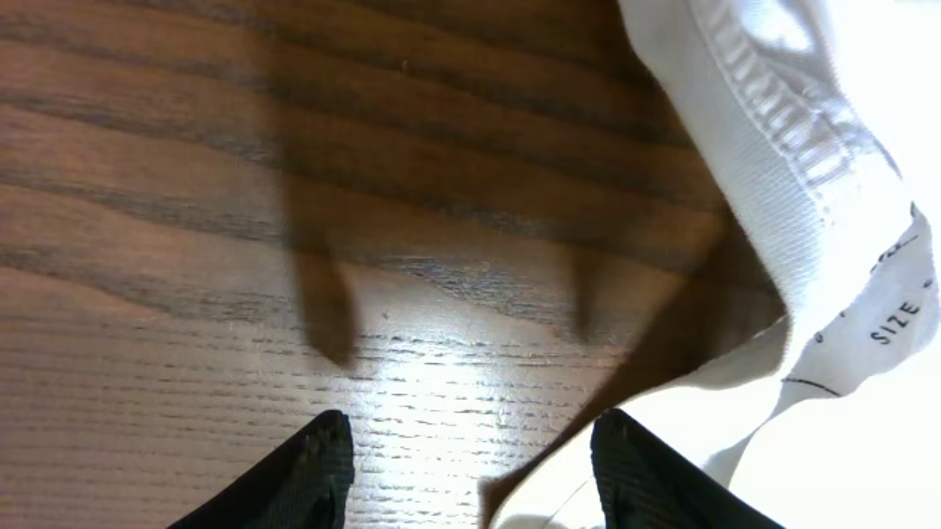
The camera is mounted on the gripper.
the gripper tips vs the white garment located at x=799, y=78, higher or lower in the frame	lower
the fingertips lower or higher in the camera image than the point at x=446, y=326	lower
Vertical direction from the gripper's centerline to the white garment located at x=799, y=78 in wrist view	up
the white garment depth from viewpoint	9 centimetres
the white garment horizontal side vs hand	right
